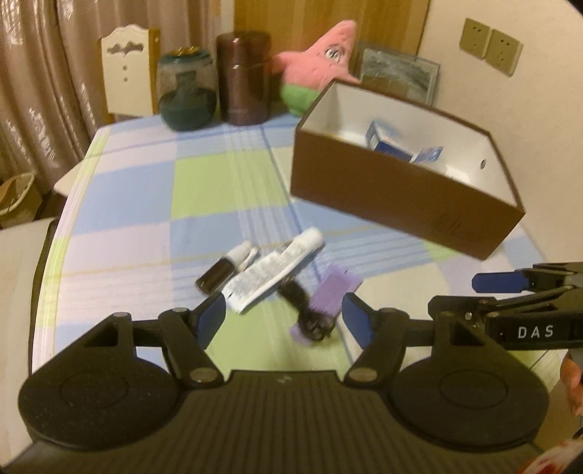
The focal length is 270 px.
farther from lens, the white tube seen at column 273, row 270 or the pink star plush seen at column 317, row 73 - the pink star plush
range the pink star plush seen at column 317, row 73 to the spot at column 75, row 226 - 0.52 m
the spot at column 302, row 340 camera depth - 0.27 m
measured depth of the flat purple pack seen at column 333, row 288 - 0.30 m
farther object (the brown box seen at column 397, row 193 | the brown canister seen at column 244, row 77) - the brown canister
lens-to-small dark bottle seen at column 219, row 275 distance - 0.29 m
